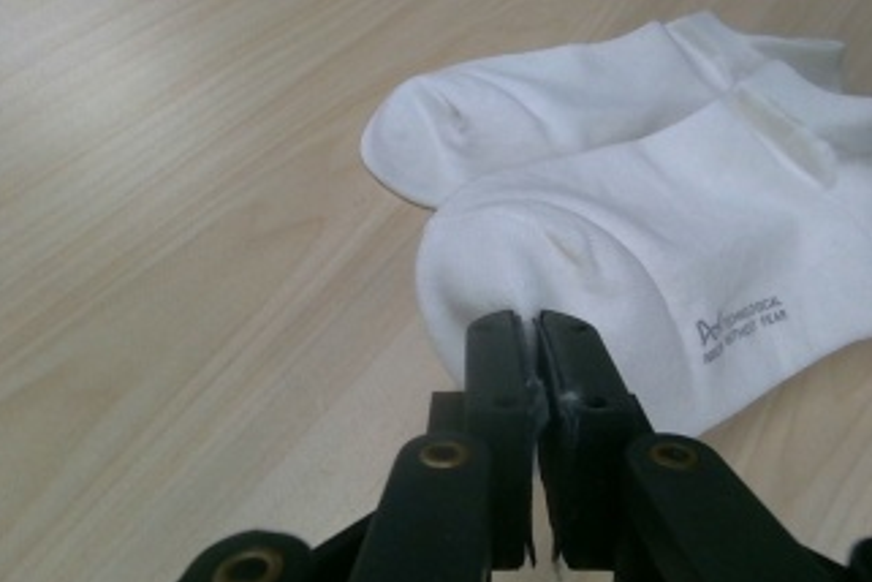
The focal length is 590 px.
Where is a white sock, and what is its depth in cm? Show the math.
Pixel: (748, 237)
Edge pixels: (647, 139), (751, 401)
Span in the image = sqrt((751 - 647)^2 + (401 - 139)^2) = 282 px
Actual span ≈ 8.2 cm
Distance = focal length * actual span / span in the image = 590 * 8.2 / 282 = 17.2 cm
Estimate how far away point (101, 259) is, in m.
0.186
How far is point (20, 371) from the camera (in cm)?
16.8
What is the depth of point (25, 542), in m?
0.149
